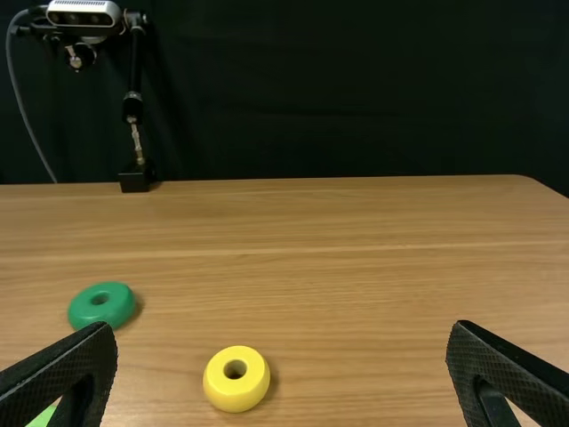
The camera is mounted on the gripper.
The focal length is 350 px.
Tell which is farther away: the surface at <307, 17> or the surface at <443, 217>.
The surface at <307, 17>.
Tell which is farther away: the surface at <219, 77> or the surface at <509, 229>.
The surface at <219, 77>.
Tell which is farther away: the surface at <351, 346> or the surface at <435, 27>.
The surface at <435, 27>.
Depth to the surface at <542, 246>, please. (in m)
0.427 m.
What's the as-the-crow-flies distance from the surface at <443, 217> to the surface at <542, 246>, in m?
0.121 m.
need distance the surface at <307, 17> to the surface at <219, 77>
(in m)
0.196 m.
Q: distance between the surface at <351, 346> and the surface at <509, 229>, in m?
0.314 m.
